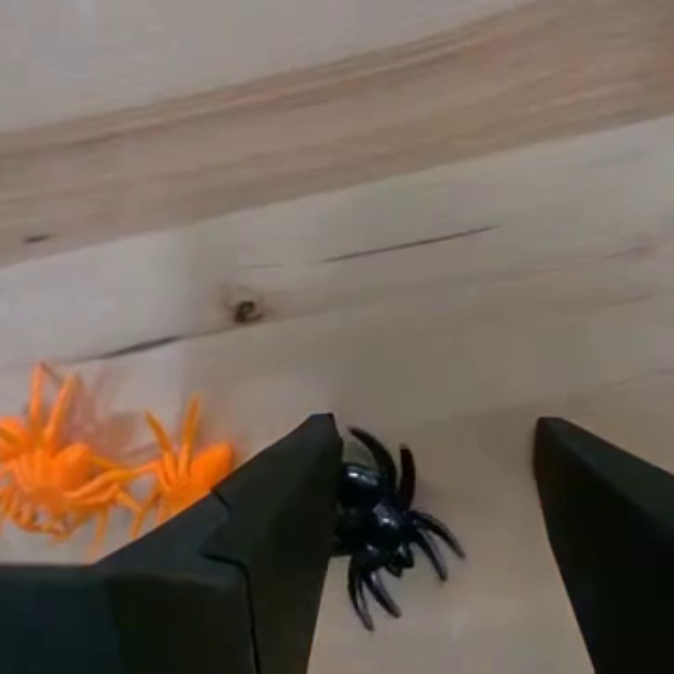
Input: After giving the photo a quarter turn to the left, is the gripper below or above the orange spiders at (70, 463)?
Options: below | above
Output: above
Input: Split the photo with one vertical cut so the black spider at (384, 527) and the orange spiders at (70, 463) land in different parts: is the orange spiders at (70, 463) in the left or right part?
Options: right | left
Output: left
